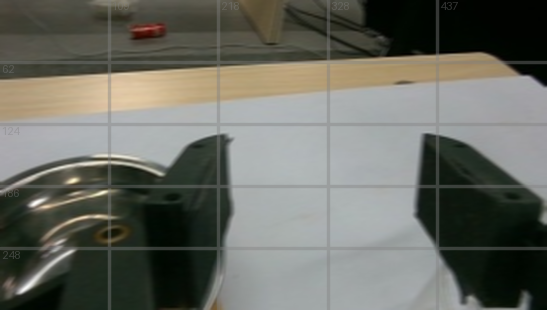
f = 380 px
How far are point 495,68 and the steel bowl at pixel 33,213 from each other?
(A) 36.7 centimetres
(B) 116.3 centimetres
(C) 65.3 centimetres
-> C
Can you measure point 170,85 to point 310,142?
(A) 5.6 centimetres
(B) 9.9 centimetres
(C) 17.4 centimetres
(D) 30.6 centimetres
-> C
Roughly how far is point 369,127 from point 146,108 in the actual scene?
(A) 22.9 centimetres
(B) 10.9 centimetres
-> A
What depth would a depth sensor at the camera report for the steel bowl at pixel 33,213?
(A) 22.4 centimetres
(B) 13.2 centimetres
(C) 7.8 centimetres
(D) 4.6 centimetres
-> A
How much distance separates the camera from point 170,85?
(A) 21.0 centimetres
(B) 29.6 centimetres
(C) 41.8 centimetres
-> C
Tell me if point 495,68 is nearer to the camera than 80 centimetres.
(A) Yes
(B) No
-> A
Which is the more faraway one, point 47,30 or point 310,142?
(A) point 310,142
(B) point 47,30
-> B
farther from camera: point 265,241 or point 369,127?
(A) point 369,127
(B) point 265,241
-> A
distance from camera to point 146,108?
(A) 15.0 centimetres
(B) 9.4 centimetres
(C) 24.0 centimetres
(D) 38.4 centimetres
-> D
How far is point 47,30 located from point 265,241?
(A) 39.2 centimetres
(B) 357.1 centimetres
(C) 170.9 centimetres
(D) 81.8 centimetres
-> C
